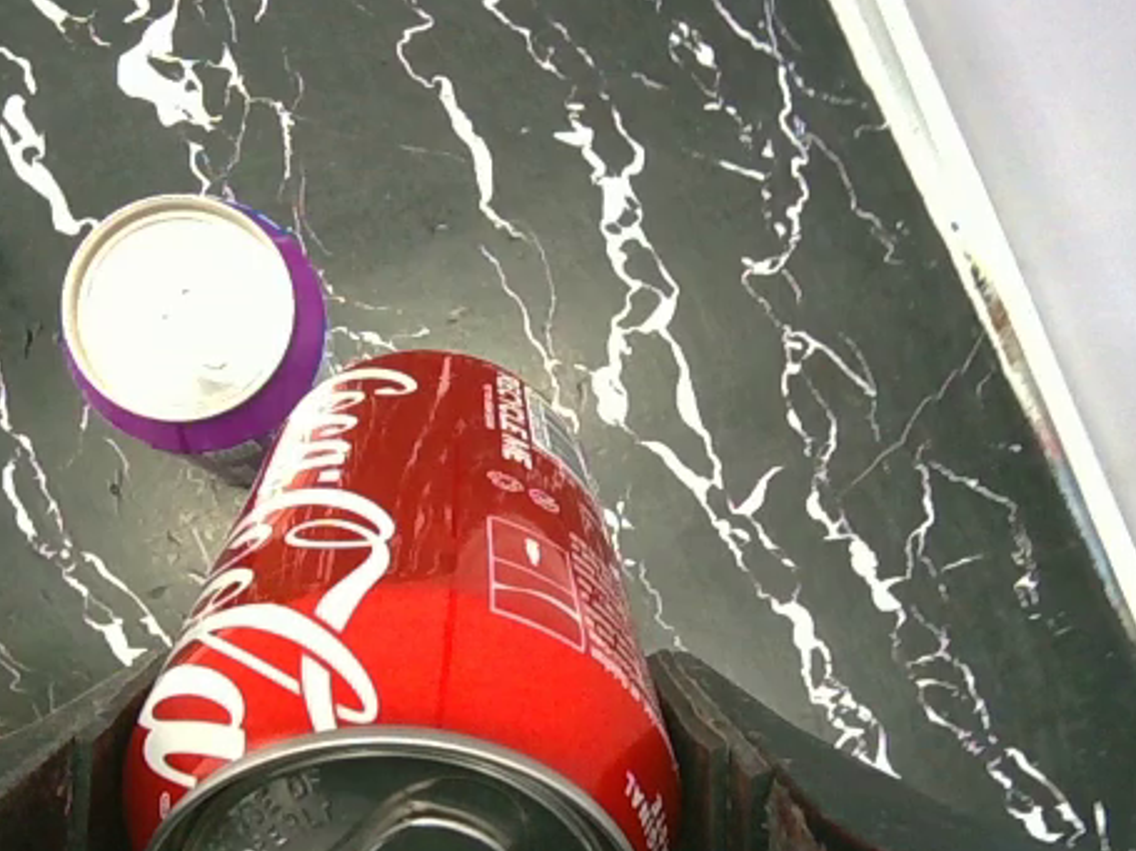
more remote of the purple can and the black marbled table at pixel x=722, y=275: the black marbled table
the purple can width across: 2.4 inches
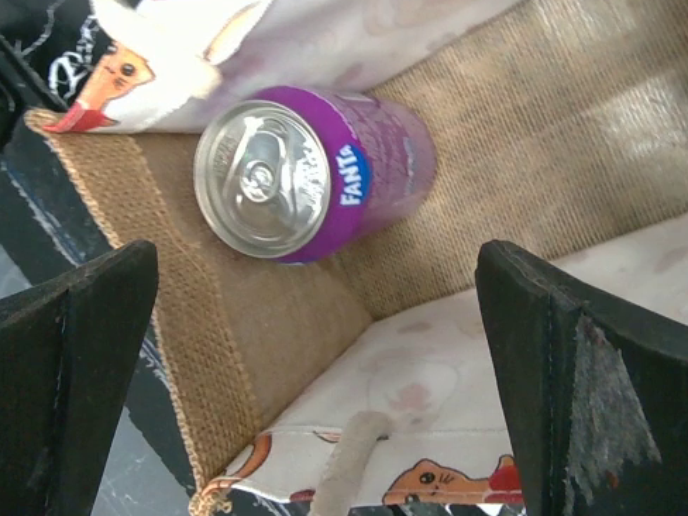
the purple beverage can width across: 2.3 inches
